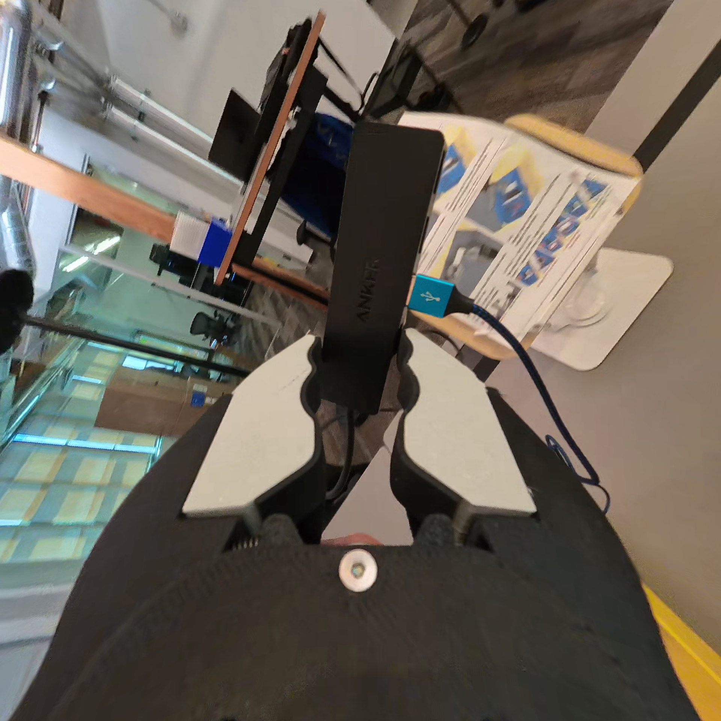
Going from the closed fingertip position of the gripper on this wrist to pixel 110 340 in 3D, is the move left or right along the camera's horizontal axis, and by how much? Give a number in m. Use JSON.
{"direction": "left", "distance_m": 1.222}

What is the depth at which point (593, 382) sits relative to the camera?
552mm

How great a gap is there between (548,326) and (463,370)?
0.632 metres

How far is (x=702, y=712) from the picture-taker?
0.361m

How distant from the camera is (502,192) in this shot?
48.4cm

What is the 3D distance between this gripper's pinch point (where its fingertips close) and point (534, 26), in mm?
2999

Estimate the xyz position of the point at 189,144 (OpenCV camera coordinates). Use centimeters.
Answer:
(-197.6, -249.5, 348.7)

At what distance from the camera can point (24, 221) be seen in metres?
2.634

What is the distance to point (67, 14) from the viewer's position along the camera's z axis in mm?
2770

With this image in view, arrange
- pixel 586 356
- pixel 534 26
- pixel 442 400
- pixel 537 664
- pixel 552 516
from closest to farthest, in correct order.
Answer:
pixel 537 664 < pixel 552 516 < pixel 442 400 < pixel 586 356 < pixel 534 26

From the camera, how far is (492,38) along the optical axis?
2269 millimetres

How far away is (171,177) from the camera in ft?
10.436

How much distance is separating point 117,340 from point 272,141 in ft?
3.944

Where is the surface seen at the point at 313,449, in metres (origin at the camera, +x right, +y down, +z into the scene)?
(-0.011, 0.022, 0.074)

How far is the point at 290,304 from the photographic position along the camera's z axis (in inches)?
171.87

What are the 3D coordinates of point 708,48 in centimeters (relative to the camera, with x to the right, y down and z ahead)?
(63.6, -57.0, 55.2)

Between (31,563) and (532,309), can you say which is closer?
(532,309)

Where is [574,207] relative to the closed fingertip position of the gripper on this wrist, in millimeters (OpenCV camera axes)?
(325, -223, 317)

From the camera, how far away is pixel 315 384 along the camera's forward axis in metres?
0.102

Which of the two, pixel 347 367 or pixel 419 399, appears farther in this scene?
pixel 347 367

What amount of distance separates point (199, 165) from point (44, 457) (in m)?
4.997

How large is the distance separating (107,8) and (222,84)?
1.021 metres

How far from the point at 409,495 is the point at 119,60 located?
15.936 ft

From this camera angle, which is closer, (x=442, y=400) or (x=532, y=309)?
(x=442, y=400)

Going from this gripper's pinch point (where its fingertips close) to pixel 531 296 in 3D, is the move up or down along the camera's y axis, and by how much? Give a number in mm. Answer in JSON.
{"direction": "up", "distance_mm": 92}

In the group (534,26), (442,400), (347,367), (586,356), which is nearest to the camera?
(442,400)

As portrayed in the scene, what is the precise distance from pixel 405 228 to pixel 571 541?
0.340 feet
